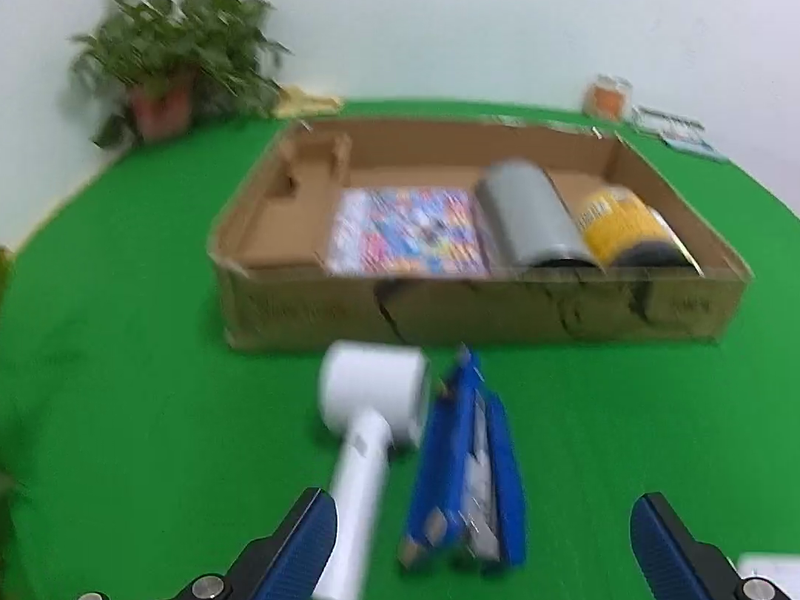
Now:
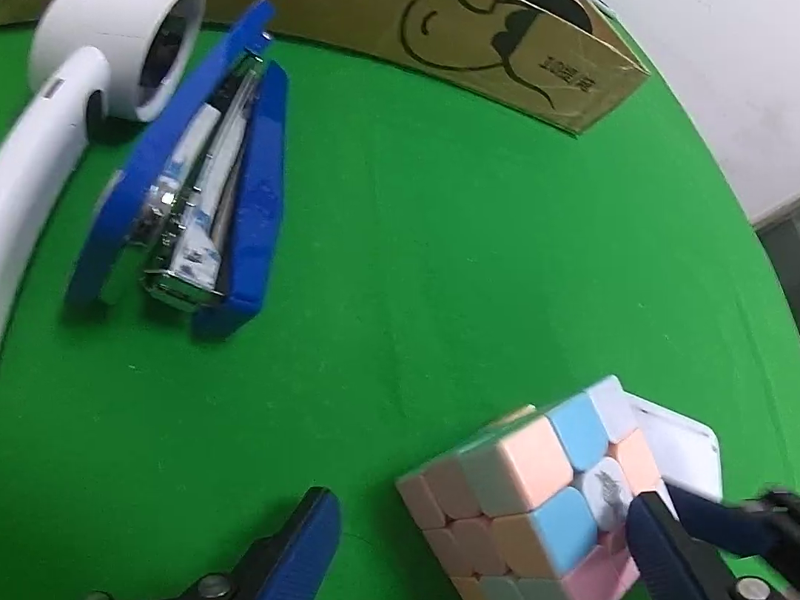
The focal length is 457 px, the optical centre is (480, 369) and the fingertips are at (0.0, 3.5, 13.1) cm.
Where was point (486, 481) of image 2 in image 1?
out of view
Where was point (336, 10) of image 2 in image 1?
[511, 322]
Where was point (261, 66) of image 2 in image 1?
[483, 403]
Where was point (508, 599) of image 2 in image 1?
out of view
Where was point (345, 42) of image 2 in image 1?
[523, 338]
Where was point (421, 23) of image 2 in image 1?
[572, 310]
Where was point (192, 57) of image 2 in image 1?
[432, 392]
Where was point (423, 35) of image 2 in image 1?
[577, 317]
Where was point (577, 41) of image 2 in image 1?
[687, 284]
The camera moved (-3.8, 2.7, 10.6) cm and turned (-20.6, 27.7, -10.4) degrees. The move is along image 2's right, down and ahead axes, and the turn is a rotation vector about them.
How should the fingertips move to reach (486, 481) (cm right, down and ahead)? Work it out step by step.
In image 1: out of view, so can't triangulate
Estimated depth ≈ 11.2 cm
Right of the camera = (x - centre x) × depth / focal length = (486 - 480) × 11.2 / 457 = 0.1 cm
Down from the camera = (y - centre y) × depth / focal length = (481 - 369) × 11.2 / 457 = 2.7 cm
From the fingertips = (right, down, depth) - fingertips = (0.1, 2.7, 11.2) - (0.0, 3.5, 13.1) = (0.1, -0.8, -1.9) cm
Between the fingers? maybe
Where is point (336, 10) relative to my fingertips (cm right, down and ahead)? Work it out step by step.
In image 1: (511, 322)
Lens distortion: too large to triangulate
Estimated depth ≈ 17.0 cm
Right of the camera ≈ -7.3 cm
Down from the camera ≈ -18.3 cm
From the fingertips = (right, down, depth) - fingertips = (-7.3, -18.3, 17.0) - (0.0, 3.5, 13.1) = (-7.3, -21.8, 3.9) cm
Between the fingers? no
